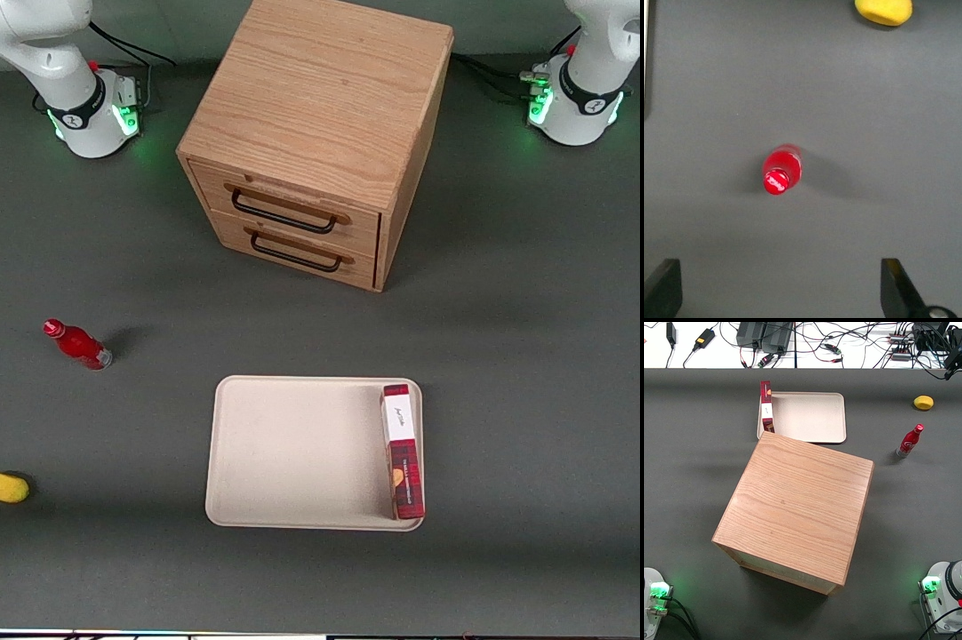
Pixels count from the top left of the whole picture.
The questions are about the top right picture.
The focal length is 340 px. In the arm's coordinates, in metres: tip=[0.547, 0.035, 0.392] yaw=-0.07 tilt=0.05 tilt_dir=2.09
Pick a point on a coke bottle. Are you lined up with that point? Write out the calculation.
Coke bottle: at (781, 170)
Spot straight below the gripper: (798, 168)
Gap right in the picture ≈ -0.017 m
Gap up in the picture ≈ 0.006 m
Picture right, in the arm's axes = (cos(yaw), sin(yaw)) = (cos(-0.07), sin(-0.07)) = (0.998, -0.070)
Picture up, in the arm's axes = (-sin(yaw), cos(yaw)) = (0.070, 0.998)
Move = gap right × picture right + gap up × picture up = -0.017 × (0.998, -0.070) + 0.006 × (0.070, 0.998) = (-0.017, 0.007) m
Target = tip + move = (0.547, 0.035) + (-0.017, 0.007) = (0.530, 0.042) m
Distance to move = √((-0.017)² + 0.007²) = 0.018 m
Lined up (within 0.02 m)? 0.018 < 0.02, so yes
